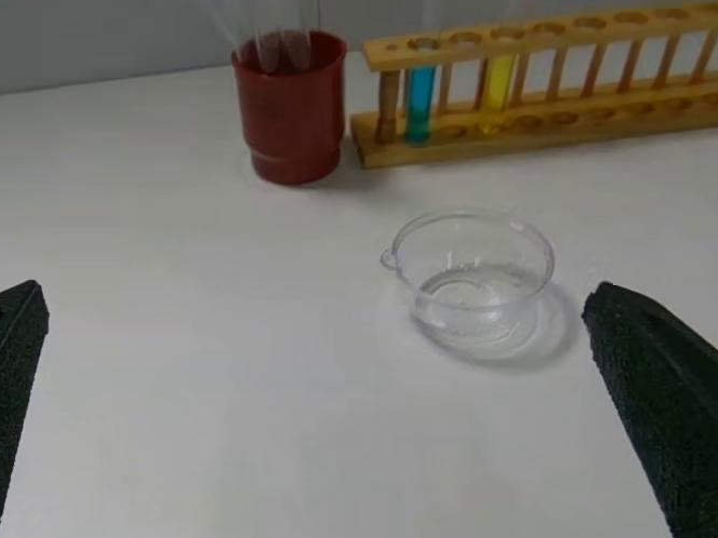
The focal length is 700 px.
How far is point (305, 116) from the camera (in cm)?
48.9
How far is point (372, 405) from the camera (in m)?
0.37
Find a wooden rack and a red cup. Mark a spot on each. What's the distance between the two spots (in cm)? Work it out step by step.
Wooden rack: pixel (509, 119), depth: about 52.6 cm
Red cup: pixel (289, 99), depth: about 47.9 cm
Gap across the image: about 16.9 cm
Depth gap = 52.6 - 47.9 = 4.7 cm
Distance = sqrt(gap across the image^2 + depth gap^2) = sqrt(16.9^2 + 4.7^2) = 17.5 cm
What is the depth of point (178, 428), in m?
0.37
